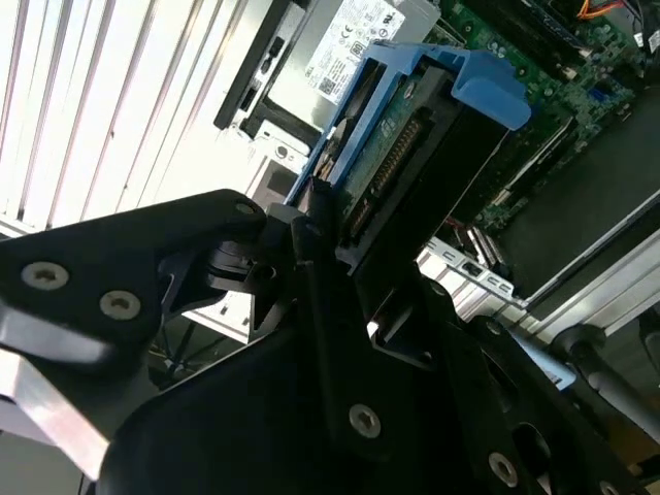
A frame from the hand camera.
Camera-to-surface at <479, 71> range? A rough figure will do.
~4 inches.
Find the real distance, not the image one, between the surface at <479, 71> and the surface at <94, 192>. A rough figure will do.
~23 inches.
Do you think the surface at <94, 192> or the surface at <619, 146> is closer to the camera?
The surface at <619, 146>.
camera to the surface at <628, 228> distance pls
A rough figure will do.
~14 inches.
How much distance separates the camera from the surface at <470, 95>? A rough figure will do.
~4 inches.
